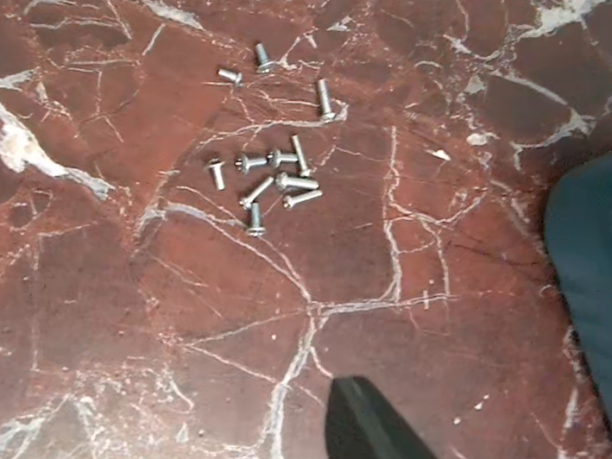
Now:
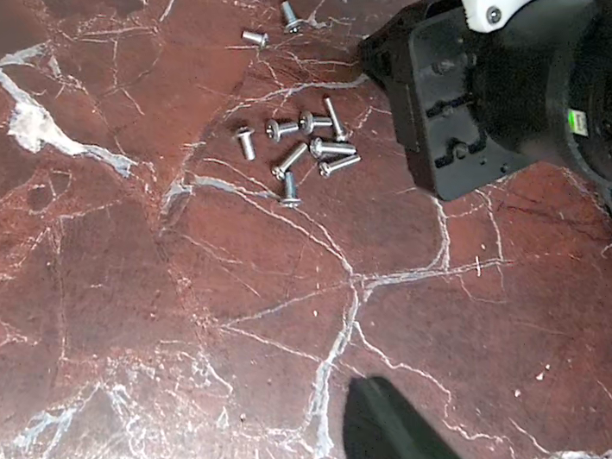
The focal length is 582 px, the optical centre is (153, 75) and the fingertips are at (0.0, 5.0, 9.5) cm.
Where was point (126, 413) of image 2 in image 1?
[91, 424]
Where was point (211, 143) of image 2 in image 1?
[184, 171]
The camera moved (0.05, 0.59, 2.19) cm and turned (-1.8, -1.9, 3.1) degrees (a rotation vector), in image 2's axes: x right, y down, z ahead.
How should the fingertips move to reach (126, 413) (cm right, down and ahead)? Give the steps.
Same point in image 1: (91, 424)
Lens distortion: small, but non-square pixels can throw off triangulation
Depth ≈ 27.6 cm
Right of the camera ≈ -1.3 cm
Down from the camera ≈ 15.0 cm
From the fingertips = (right, down, depth) - fingertips = (-1.3, 15.0, 27.6) - (0.0, 5.0, 9.5) = (-1.3, 10.0, 18.1) cm
Would closing now pinch that exact spot? no
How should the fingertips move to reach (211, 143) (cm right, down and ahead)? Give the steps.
Same point in image 1: (184, 171)
Lens distortion: small
Without the rotation = (184, 171) rotated by (1.8, 1.9, -3.1) degrees = (208, 150)
Disparity in y = 150 - 143 = 7 px, too small to triangulate
Depth ≈ 30.3 cm
Right of the camera ≈ 3.0 cm
Down from the camera ≈ 3.3 cm
From the fingertips = (right, down, depth) - fingertips = (3.0, 3.3, 30.3) - (0.0, 5.0, 9.5) = (3.0, -1.7, 20.8) cm
Would closing now pinch that exact spot? no
